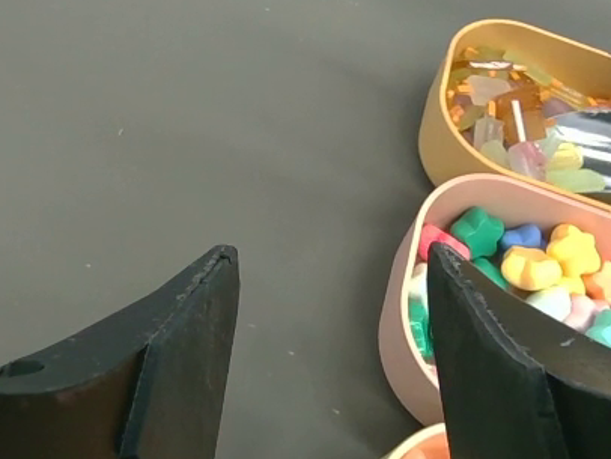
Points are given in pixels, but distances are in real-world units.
[request] How far would I have to move to get from the spot at (535, 2) to the spot at (544, 241) in a straight line?
[reply] 204 millimetres.
[request] distance the spot at (176, 145) and the spot at (115, 413)
[reply] 216 millimetres.
[request] How far apart are the spot at (258, 313) and the spot at (376, 386) in real space, point to point?
[reply] 55 millimetres.
[request] What's the distance from my viewpoint to the spot at (115, 413)?
[reply] 71 millimetres.
